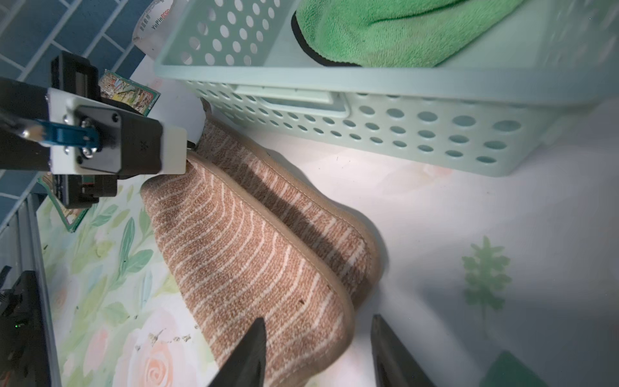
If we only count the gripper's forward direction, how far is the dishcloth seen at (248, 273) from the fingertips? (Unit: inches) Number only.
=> 2.5
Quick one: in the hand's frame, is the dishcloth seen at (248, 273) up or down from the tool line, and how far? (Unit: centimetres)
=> down: 3.5
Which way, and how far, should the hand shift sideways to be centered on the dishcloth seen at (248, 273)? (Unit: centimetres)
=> left: 5.0
